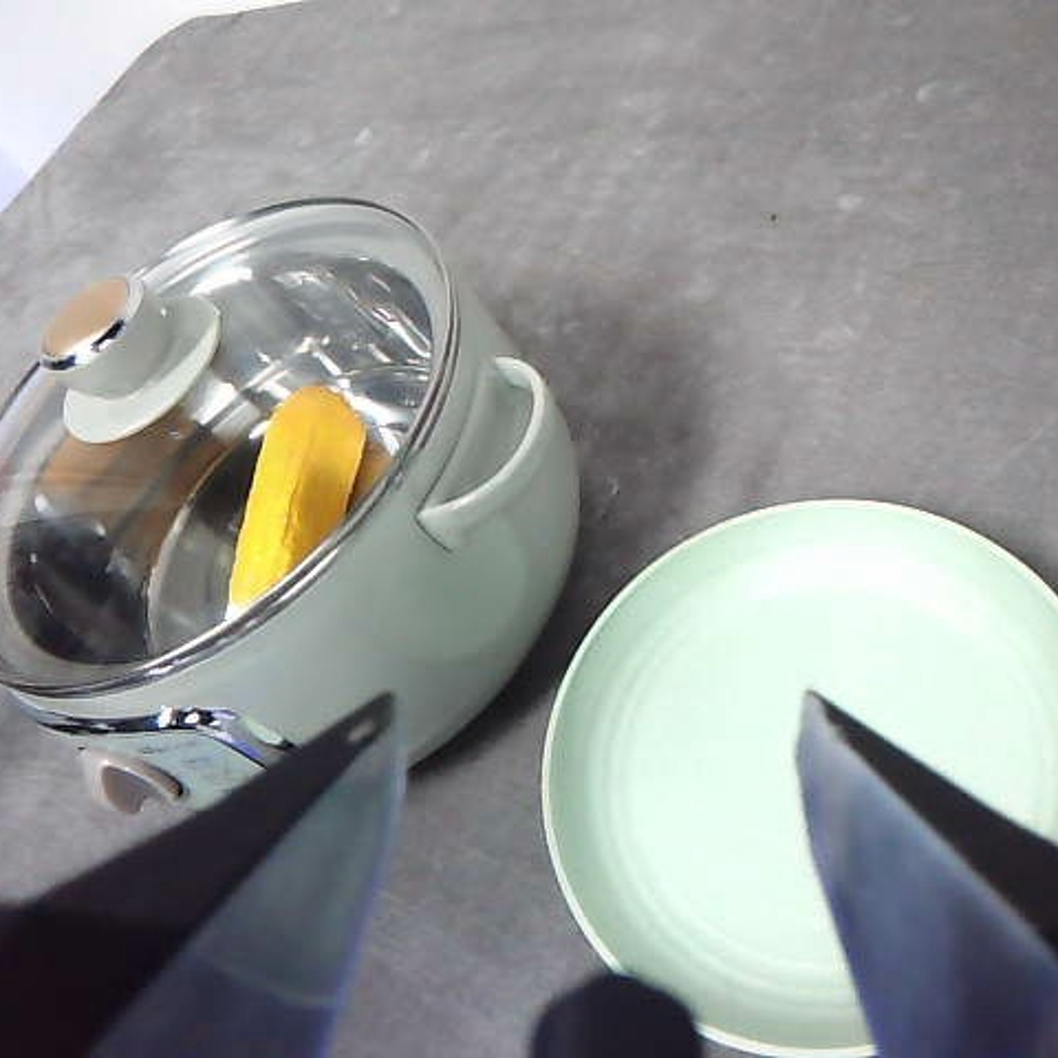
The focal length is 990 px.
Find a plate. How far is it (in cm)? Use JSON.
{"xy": [884, 607], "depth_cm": 38.7}
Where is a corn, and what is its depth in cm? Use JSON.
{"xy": [311, 450], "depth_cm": 44.8}
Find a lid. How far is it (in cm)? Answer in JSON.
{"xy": [95, 512], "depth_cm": 47.2}
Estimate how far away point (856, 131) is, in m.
0.551
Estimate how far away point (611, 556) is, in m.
0.459
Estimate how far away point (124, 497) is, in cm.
48.5
